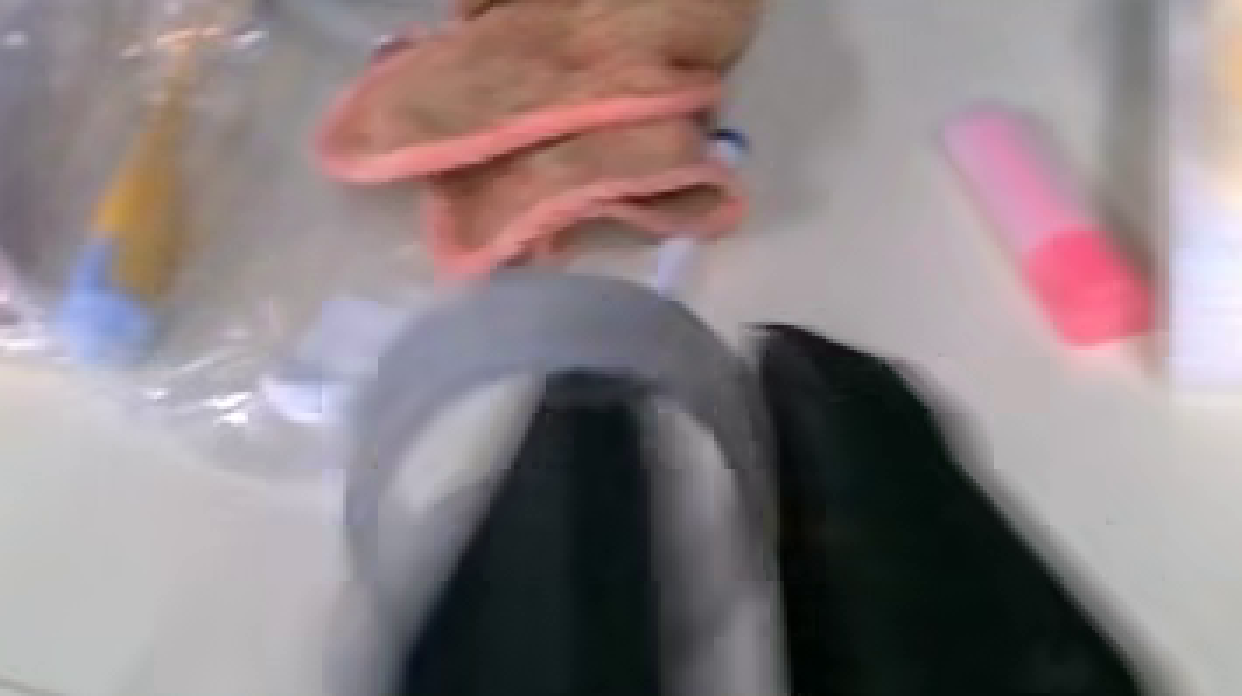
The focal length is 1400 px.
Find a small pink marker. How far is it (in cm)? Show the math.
Location: (1044, 222)
Opposite edges: (1007, 254), (1080, 206)
Apparent size = √((1080 - 1007)² + (254 - 206)²) = 87 px
Real size ≈ 2.6 cm
Distance from the camera = focal length × real size / apparent size = 1400 × 2.6 / 87 = 41.8 cm
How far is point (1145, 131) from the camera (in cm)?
44.6
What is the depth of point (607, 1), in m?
0.500
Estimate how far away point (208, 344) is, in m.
0.496
